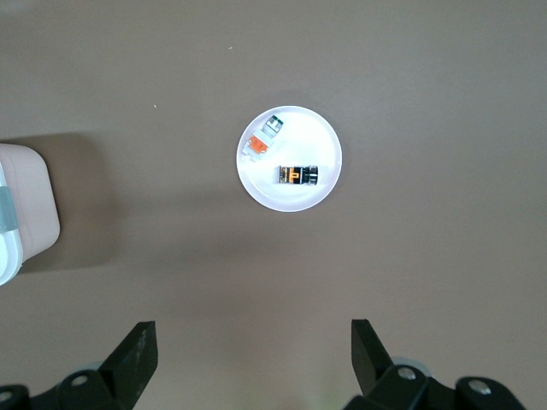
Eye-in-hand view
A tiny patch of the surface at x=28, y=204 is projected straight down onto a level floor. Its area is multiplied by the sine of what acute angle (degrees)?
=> 11 degrees.
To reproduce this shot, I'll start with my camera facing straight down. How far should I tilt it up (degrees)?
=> 10 degrees.
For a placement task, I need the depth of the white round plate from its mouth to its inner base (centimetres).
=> 1.2 centimeters.
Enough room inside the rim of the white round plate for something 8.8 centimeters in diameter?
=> Yes.
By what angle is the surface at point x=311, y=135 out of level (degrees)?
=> 6 degrees.
